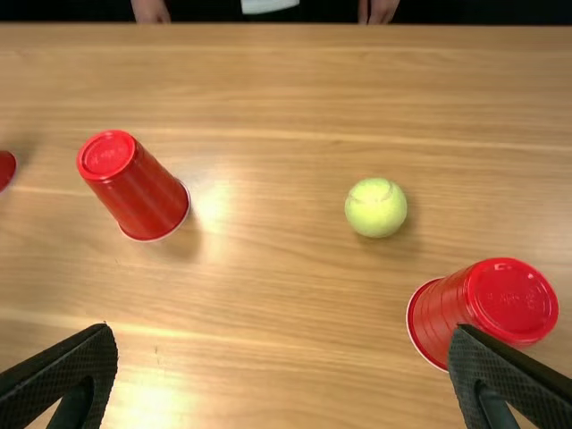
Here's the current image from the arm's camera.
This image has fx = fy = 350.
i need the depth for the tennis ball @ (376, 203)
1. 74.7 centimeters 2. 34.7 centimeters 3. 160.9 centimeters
2.
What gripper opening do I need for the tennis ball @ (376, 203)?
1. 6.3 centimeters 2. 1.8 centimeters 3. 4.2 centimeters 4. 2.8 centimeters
1.
